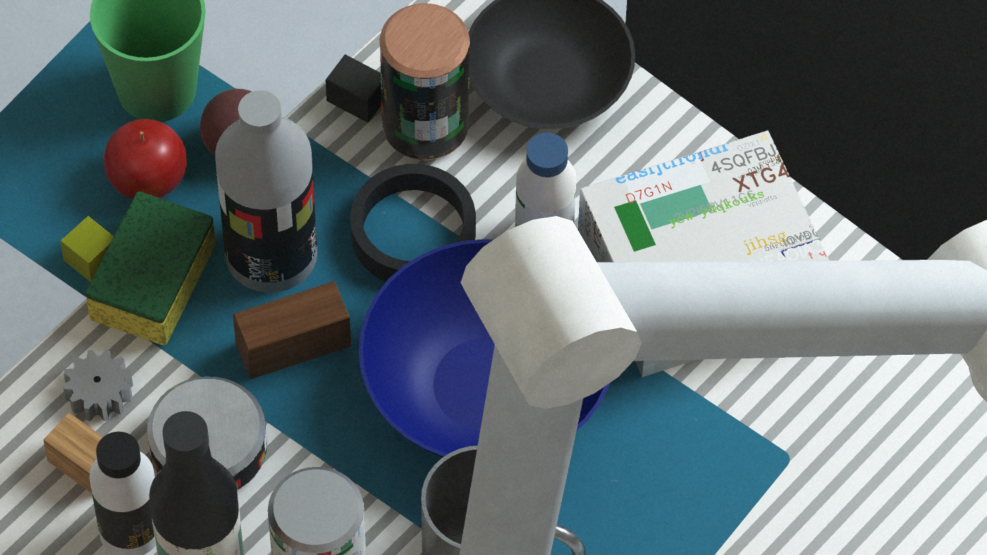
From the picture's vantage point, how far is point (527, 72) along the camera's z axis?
9.872 feet

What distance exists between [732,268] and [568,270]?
0.358ft

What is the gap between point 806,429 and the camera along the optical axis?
2.86m

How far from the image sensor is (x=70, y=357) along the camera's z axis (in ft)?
9.47

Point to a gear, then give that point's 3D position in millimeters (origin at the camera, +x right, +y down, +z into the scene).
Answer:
(98,385), at (-287, 79, 2853)

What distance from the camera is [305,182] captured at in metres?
2.81

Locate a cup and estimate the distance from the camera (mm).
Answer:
(151, 53), 3009 mm

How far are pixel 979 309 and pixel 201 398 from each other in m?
0.84

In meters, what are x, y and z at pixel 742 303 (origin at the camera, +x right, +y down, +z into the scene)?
(0.131, 0.014, 2.070)

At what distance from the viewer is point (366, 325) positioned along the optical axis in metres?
2.84

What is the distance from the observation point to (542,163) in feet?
9.27

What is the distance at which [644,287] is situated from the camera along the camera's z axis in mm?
2043

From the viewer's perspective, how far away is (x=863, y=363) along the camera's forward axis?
2.89 meters

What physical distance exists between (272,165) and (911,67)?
2.097ft

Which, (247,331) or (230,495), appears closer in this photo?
(230,495)

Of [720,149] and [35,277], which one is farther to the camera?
[35,277]

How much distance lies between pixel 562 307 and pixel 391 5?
75.43 inches

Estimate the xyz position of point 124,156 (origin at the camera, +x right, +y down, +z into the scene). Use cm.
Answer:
(-27.4, -9.0, 291.1)
